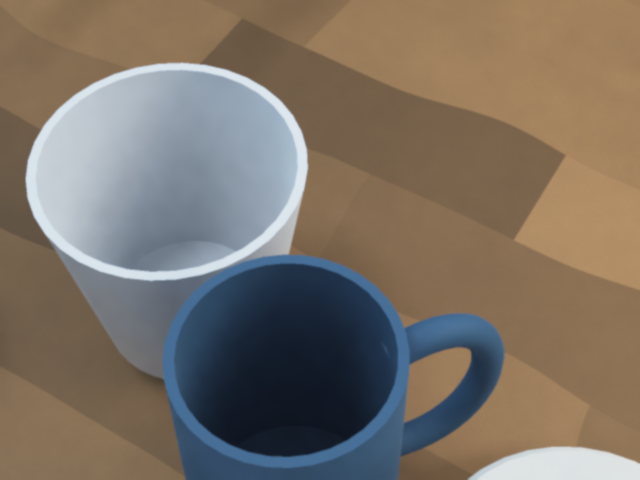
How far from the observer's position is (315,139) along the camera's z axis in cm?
50.5

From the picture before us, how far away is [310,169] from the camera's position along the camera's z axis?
1.626ft

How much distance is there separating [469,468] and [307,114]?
0.169 metres

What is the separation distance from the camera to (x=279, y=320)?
36.9 cm

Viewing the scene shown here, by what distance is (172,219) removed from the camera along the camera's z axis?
0.461 metres

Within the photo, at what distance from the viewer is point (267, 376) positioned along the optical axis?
0.394m

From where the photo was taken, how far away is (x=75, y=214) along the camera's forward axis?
0.420m

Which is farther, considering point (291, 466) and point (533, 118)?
point (533, 118)

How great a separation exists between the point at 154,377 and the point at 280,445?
5.4 centimetres

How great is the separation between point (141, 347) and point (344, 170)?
0.403 ft

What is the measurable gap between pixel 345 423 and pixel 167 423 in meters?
0.064

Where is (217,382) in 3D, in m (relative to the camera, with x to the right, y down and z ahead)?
(-0.031, 0.043, 0.379)

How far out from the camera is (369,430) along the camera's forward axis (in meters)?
0.315

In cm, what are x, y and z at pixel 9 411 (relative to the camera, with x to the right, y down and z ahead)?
(-10.8, 6.0, 43.2)

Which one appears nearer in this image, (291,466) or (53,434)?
(291,466)

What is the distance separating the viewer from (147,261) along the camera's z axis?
46.5 cm
